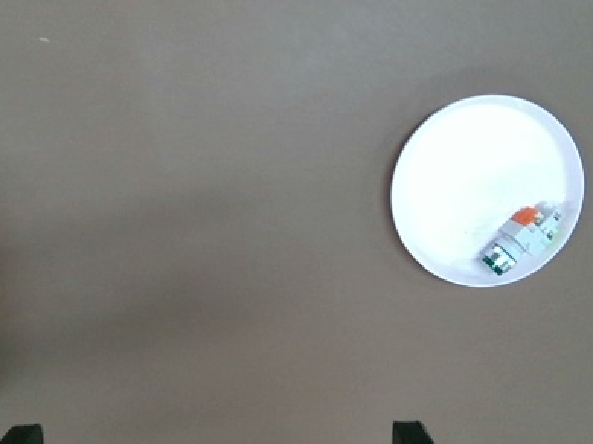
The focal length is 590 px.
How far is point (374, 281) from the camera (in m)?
0.59
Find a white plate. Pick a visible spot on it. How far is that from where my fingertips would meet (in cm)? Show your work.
Where the fingertips would meet: at (219, 433), depth ≈ 16.4 cm
White plate: at (490, 154), depth ≈ 56.6 cm
Forward = object depth - fingertip depth = 56.6 - 16.4 = 40.2 cm
Right of the fingertips ≈ 23.4 cm
Down from the fingertips ≈ -12.1 cm
Distance = √(forward² + right² + down²) = √(40.2² + 23.4² + (-12.1)²) = 48.1 cm
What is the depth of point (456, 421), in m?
0.62
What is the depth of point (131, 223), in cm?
58.3
